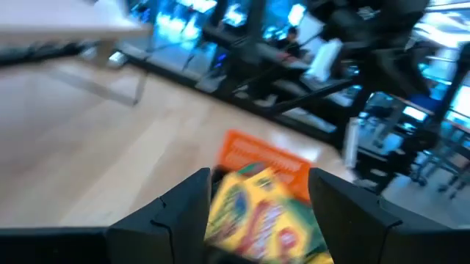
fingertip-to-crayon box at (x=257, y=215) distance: 14.0 cm
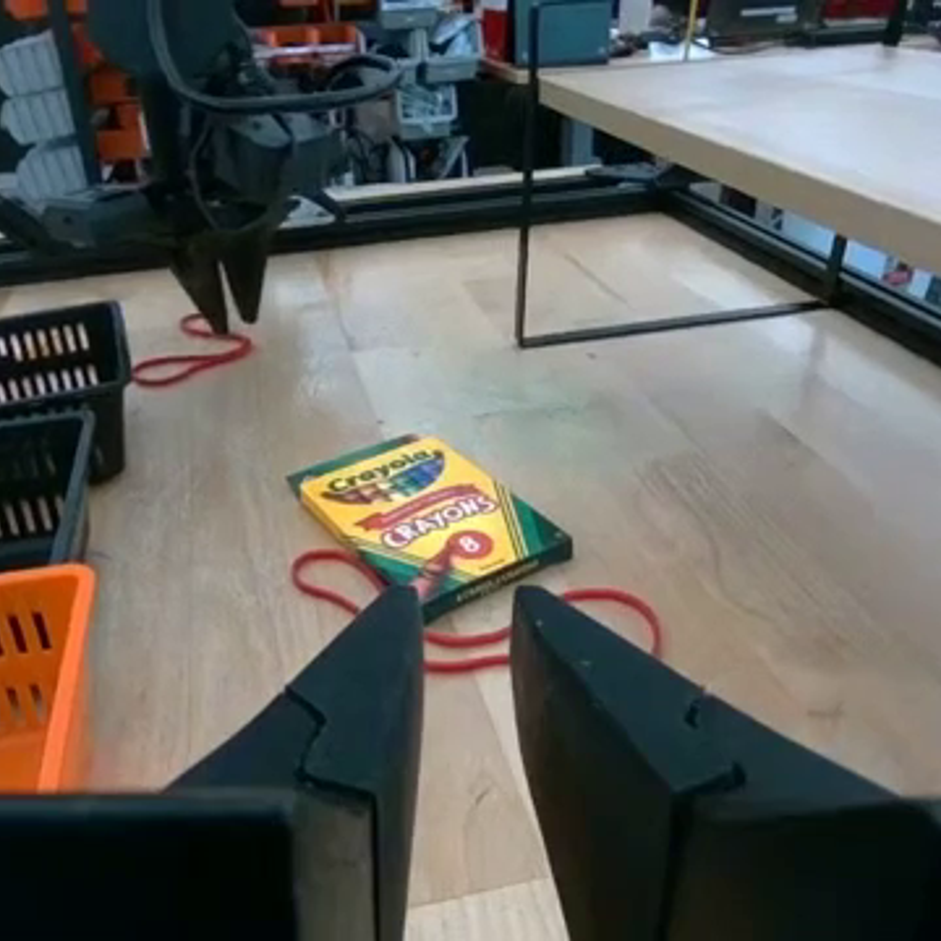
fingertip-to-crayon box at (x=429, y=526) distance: 22.6 cm
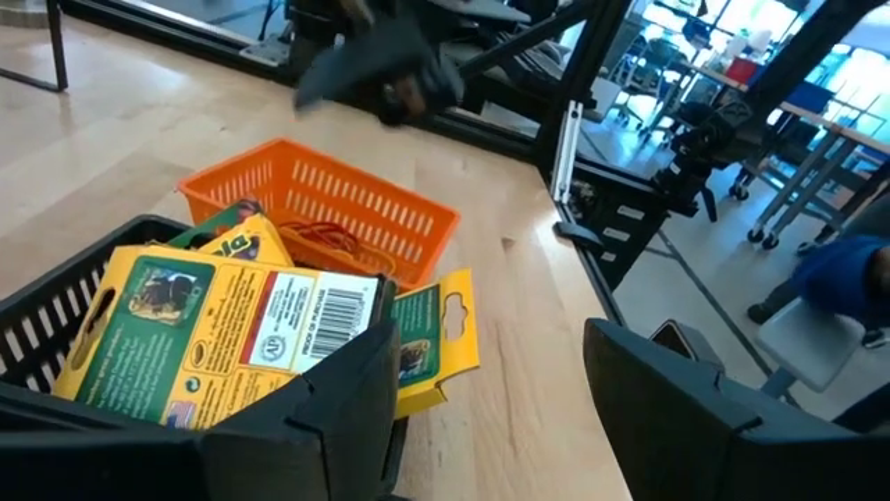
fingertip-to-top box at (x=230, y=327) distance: 11.3 cm
